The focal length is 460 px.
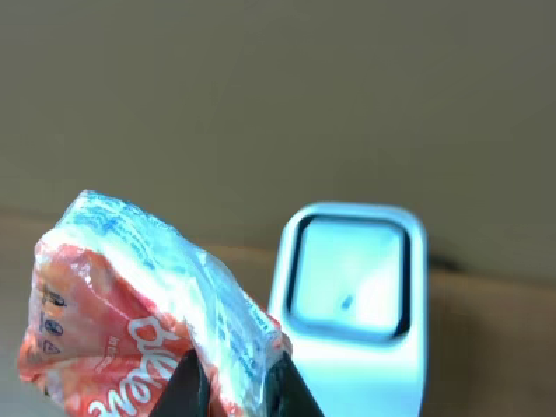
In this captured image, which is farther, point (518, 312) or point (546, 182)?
point (518, 312)

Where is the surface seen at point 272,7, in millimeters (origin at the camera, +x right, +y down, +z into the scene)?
(-4, -130, 292)

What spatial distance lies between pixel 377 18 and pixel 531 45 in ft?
0.292

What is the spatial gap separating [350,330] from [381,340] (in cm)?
1.7

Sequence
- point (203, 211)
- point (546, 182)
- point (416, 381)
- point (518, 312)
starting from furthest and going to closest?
1. point (203, 211)
2. point (518, 312)
3. point (546, 182)
4. point (416, 381)

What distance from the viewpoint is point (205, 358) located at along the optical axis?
0.254 feet

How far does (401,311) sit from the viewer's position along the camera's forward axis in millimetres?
269

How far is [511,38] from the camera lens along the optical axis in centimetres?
27.5

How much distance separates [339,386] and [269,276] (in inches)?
6.05

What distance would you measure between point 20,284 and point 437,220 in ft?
1.211

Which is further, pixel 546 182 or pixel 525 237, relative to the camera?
pixel 525 237

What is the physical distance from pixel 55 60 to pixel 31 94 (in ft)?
0.162

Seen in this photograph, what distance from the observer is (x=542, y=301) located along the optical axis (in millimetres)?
360

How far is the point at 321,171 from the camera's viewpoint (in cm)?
36.2

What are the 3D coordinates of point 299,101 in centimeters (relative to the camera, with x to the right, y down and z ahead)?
(1.4, -7.7, 33.0)

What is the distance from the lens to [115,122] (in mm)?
379

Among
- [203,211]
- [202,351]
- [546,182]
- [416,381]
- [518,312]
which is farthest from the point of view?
[203,211]

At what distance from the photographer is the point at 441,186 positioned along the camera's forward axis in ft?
1.137

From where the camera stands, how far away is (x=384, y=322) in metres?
0.265

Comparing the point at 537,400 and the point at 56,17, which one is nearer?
the point at 537,400

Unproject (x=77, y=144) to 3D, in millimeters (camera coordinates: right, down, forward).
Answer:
(-185, -59, 405)

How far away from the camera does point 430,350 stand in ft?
1.082

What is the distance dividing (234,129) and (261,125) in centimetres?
2.3
